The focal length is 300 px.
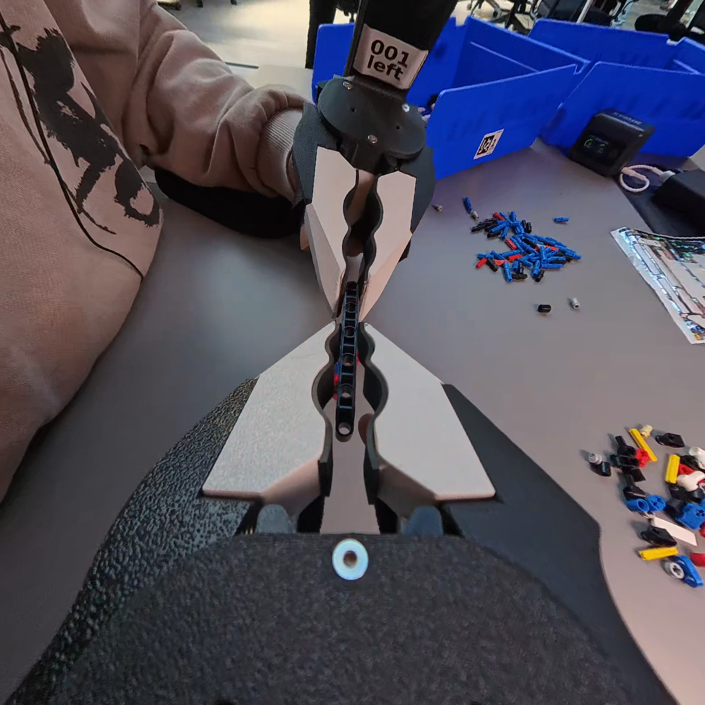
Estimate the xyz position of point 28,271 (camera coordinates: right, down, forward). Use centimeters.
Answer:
(-17.3, -4.3, 15.7)

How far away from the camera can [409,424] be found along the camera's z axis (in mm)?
80

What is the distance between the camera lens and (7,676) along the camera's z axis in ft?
0.435

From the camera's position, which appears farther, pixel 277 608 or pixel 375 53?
pixel 375 53

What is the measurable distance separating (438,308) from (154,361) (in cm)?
23.7

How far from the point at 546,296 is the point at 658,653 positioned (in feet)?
0.840

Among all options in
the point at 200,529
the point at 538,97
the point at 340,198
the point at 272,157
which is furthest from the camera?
the point at 538,97

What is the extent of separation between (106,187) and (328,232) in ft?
0.574

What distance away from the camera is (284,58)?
2.418m

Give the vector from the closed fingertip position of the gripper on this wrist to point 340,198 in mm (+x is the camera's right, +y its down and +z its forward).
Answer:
(-7, -74, 17)

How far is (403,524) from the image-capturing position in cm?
8.2

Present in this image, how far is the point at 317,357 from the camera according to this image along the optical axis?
0.107 meters

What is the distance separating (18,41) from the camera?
0.522 ft

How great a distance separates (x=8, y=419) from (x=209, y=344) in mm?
110

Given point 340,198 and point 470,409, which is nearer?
point 470,409

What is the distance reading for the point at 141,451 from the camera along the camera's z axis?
0.186 metres

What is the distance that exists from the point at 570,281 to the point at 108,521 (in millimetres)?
425

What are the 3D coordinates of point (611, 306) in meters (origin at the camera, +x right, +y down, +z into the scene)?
(0.257, -0.046, 0.293)

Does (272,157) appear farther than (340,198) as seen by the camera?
Yes

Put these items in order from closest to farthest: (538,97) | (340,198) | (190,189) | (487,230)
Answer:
1. (340,198)
2. (190,189)
3. (487,230)
4. (538,97)

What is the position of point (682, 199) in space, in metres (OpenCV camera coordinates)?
(0.437, -0.202, 0.392)

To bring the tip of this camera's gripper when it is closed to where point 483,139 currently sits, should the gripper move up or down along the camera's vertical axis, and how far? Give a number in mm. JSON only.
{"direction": "up", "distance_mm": 256}

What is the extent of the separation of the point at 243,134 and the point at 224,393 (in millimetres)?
223

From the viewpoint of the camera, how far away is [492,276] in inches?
11.88

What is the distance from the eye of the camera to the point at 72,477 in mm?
175

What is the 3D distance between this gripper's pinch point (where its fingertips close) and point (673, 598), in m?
0.242

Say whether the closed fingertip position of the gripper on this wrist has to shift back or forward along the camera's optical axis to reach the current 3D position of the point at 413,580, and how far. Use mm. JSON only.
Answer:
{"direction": "back", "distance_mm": 105}
